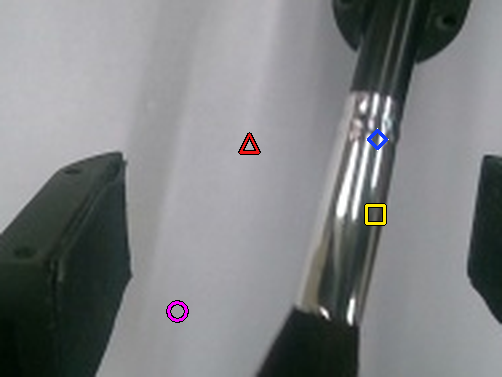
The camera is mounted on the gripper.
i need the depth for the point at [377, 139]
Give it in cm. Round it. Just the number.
12
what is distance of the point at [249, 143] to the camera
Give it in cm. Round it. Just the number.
19
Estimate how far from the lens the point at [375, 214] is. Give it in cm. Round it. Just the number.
11
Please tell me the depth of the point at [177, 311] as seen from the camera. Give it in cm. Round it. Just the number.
18
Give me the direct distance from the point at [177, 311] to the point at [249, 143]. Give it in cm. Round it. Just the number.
6
